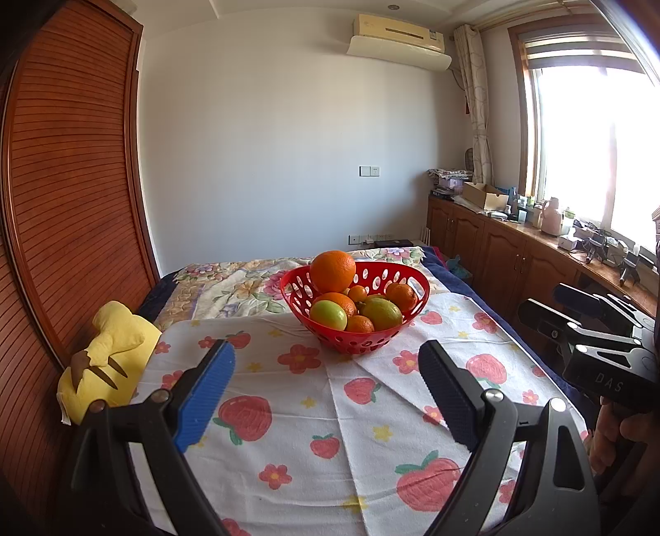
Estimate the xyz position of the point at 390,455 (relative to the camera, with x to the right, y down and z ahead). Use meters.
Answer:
(0.074, 0.214, 0.234)

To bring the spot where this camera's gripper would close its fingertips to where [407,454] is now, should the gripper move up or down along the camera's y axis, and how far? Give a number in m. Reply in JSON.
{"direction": "down", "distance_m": 0.180}

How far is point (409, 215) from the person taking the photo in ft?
7.21

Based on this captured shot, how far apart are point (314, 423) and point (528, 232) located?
1558 mm

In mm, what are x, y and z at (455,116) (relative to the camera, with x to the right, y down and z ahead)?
(1201, -1467, 1814)

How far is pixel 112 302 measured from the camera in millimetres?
511

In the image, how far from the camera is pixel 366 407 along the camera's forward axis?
304mm

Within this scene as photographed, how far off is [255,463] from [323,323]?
0.21 metres

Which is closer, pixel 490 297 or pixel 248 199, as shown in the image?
pixel 490 297

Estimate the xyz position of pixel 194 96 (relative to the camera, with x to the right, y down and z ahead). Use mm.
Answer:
(-1051, -1402, 1429)

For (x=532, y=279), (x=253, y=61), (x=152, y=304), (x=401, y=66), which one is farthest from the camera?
(x=401, y=66)

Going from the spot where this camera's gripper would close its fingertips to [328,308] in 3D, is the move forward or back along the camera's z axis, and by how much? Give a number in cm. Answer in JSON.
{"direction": "forward", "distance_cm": 21.5}

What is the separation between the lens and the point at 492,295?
1474 millimetres

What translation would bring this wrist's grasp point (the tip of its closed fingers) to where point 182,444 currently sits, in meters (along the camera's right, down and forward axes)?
(-0.046, 0.020, -0.074)

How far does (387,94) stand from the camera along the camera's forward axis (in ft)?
5.51

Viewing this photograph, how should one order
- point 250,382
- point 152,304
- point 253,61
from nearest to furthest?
point 250,382 < point 152,304 < point 253,61

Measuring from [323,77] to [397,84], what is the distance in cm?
63.0

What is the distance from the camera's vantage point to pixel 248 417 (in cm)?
28.5

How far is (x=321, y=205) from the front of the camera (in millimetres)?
2046

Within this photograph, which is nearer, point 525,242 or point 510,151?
point 525,242

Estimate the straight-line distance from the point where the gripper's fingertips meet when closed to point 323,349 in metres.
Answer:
0.29

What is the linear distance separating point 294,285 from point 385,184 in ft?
6.09

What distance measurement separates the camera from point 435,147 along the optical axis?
1.94 metres

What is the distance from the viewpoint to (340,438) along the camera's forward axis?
261mm

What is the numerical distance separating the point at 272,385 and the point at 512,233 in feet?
5.08

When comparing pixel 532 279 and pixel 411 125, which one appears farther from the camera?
pixel 411 125

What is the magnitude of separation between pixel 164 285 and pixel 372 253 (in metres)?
1.13
